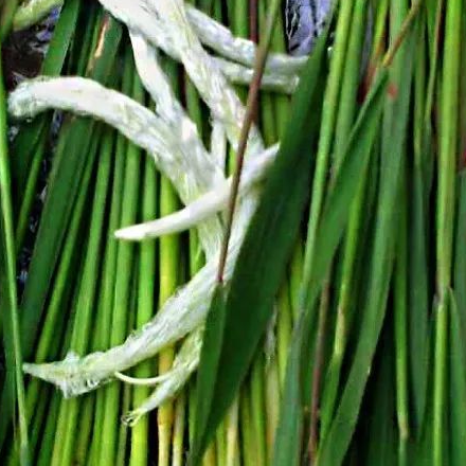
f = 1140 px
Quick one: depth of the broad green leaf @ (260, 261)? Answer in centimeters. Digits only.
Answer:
35.4
